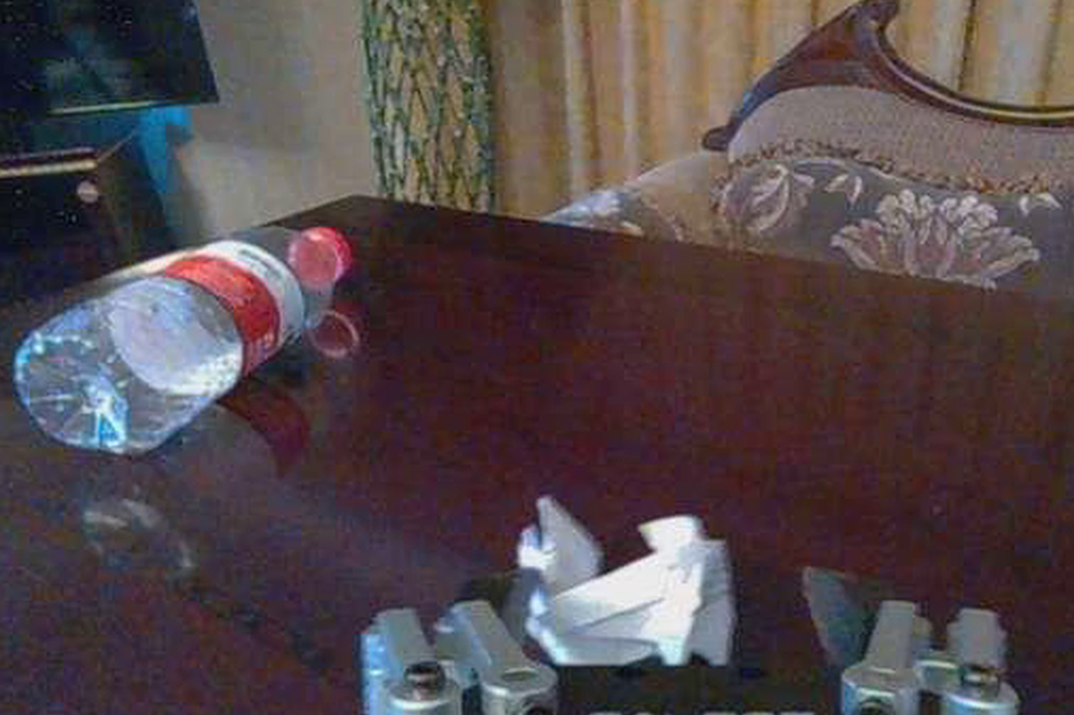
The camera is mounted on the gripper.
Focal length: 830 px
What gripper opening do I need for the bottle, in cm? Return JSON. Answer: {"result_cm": 5.5}
